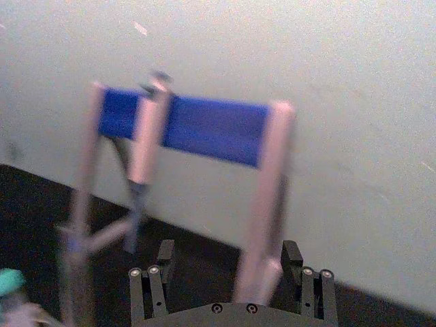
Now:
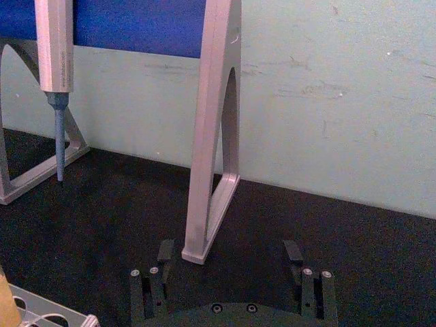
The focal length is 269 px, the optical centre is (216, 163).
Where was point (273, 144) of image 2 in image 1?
[318, 235]
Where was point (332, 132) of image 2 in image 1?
[377, 230]
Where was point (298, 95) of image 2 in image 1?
[343, 193]
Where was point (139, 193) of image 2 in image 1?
[190, 268]
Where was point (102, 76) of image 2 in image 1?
[170, 161]
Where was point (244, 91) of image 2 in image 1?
[292, 186]
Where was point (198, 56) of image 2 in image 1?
[259, 167]
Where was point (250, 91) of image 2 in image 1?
[297, 186]
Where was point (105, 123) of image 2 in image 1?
[165, 199]
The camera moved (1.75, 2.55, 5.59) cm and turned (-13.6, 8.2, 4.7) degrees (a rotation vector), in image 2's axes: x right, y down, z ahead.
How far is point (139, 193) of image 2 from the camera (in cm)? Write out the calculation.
In image 1: (190, 268)
Lens distortion: small
Corrected for the turn = (190, 268) rotated by (13.6, -8.2, -4.7) degrees = (159, 204)
Disparity in x = 159 - 139 = 20 px
Pixels from centre = 159 - 216 = -57 px
Depth = (focal length * move right - pixels from centre * move ahead) / disparity = (269 * 1.75 - (-57) * 5.59) / 20 = (470.75 - (-318.63)) / 20 = 789.38 / 20 = 39.5 cm
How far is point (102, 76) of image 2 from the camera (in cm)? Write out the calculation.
In image 1: (170, 161)
Lens distortion: small
Corrected for the turn = (170, 161) rotated by (13.6, -8.2, -4.7) degrees = (124, 100)
Disparity in y = 100 - 76 = 24 px
Pixels from centre = 100 - 163 = -63 px
Depth = (focal length * move down - pixels from centre * move ahead) / disparity = (269 * 2.55 - (-63) * 5.59) / 24 = (685.95 - (-352.17)) / 24 = 1038.12 / 24 = 43.3 cm
